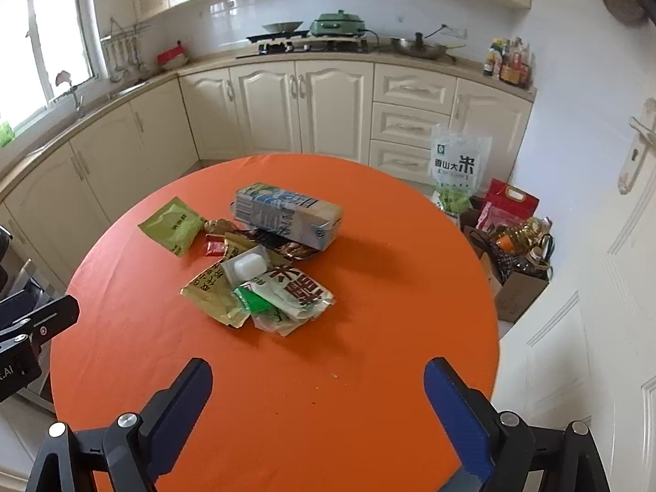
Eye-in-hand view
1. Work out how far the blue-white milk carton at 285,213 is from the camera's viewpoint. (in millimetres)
Looks like 292 mm.
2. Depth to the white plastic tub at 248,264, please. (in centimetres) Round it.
Roughly 26 cm.
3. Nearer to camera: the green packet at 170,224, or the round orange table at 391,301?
Closer: the round orange table
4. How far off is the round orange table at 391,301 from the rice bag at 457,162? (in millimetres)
Looks like 1279 mm.
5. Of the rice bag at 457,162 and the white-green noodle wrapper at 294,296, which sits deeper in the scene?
The rice bag is farther.
